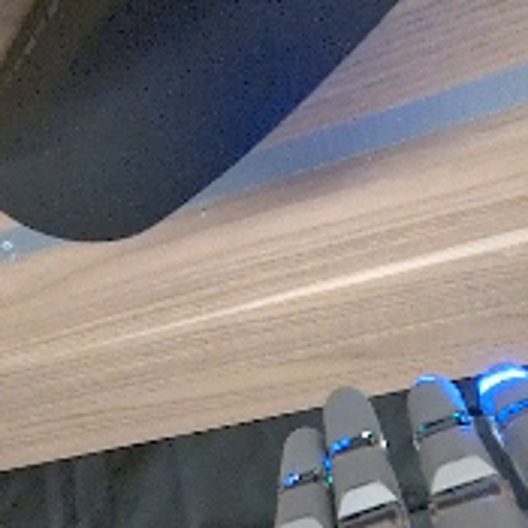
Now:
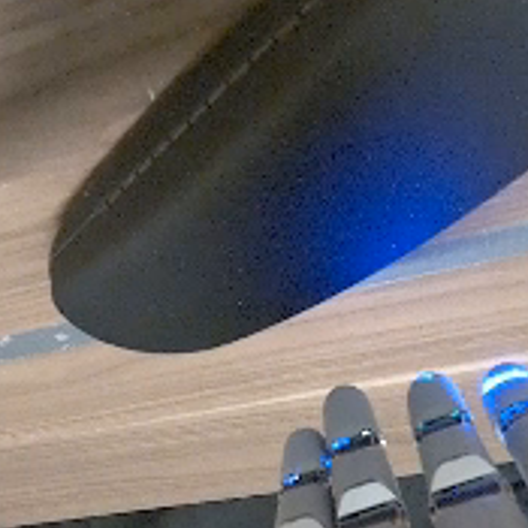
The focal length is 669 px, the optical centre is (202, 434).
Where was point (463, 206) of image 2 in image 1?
[340, 49]
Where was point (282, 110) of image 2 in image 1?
out of view
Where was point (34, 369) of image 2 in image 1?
out of view
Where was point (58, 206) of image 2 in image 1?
out of view
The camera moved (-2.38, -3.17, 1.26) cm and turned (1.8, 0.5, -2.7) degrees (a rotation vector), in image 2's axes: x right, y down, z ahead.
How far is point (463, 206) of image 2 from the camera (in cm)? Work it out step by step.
Same point in image 1: (340, 49)
Lens distortion: small, but non-square pixels can throw off triangulation
Depth by eye ≈ 15.5 cm
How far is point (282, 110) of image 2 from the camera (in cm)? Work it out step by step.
Same point in image 1: out of view, so can't triangulate
Depth by eye ≈ 12.9 cm
